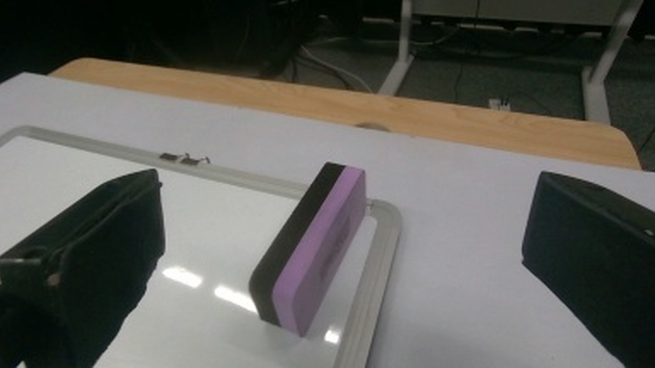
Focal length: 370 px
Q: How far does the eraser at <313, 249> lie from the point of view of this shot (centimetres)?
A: 21.0 centimetres from the camera.
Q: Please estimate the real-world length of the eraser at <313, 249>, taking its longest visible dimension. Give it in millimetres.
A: Best guess, 111 millimetres.
